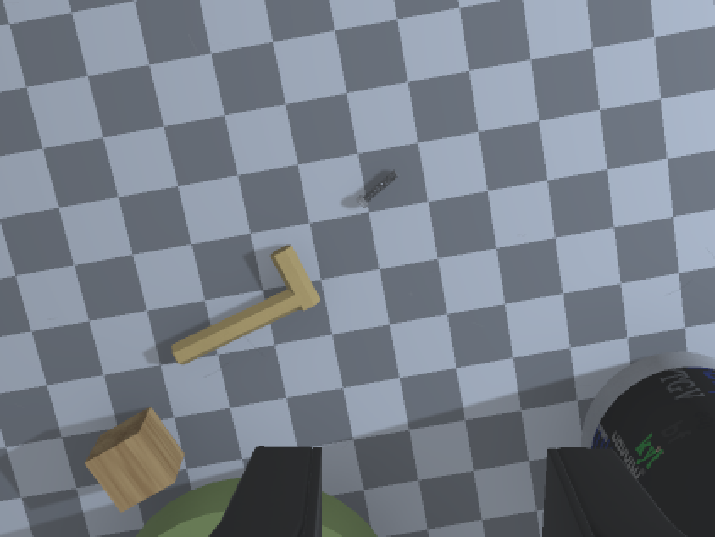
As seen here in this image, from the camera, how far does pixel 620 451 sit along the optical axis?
1.111ft

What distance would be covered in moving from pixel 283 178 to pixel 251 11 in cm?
5.8

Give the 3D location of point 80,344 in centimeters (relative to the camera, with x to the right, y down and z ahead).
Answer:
(-10.1, 2.8, 37.1)

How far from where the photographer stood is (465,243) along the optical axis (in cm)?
36.1

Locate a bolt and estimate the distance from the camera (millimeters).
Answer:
(376,190), 352 millimeters

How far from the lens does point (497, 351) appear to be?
1.223 feet

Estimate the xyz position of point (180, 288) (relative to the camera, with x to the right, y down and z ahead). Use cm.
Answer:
(-6.4, 0.7, 36.5)

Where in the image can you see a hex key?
(254, 314)

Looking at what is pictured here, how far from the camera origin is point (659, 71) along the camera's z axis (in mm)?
345

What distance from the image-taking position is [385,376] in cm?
37.5

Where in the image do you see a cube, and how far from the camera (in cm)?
(136, 459), 35.9 cm

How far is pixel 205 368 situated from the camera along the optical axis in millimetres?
374

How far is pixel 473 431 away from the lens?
15.03 inches

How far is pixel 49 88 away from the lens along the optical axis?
34.5cm
